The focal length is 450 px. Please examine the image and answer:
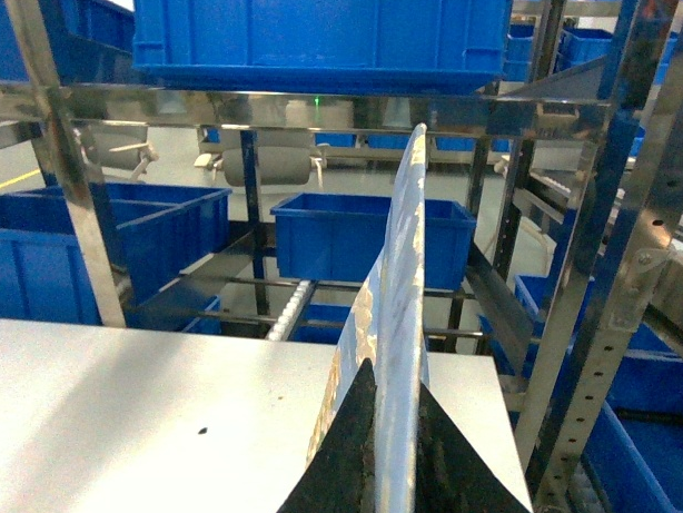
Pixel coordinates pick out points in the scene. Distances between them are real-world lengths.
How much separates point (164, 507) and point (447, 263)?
790 millimetres

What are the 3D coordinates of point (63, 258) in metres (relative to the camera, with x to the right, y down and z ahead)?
(-0.446, 0.004, 0.713)

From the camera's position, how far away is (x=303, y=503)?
6.0 cm

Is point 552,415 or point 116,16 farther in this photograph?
point 116,16

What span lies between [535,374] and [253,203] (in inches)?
36.93

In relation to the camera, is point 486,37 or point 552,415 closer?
point 486,37

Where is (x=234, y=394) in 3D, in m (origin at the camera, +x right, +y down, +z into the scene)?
(-0.134, 0.173, 0.551)

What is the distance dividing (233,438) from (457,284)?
28.03 inches

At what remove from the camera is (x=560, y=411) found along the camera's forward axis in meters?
0.677

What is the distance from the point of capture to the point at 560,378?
2.258 ft

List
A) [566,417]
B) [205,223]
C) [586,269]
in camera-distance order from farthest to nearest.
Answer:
[205,223], [566,417], [586,269]

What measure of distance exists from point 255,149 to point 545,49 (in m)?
0.767

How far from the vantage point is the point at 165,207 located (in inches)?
40.75

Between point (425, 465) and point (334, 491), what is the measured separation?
0.052 feet

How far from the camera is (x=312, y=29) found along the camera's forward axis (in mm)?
469

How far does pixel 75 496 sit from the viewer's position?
0.430 meters

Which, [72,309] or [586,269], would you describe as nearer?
[586,269]

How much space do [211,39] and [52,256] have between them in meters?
0.463

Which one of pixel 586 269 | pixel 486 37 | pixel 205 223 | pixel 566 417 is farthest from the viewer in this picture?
pixel 205 223

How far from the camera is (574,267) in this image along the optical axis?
21.38 inches

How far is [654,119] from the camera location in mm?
472

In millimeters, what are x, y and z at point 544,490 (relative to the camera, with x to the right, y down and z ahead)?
(351, 404, 747)

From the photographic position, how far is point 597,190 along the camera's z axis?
1.647 feet
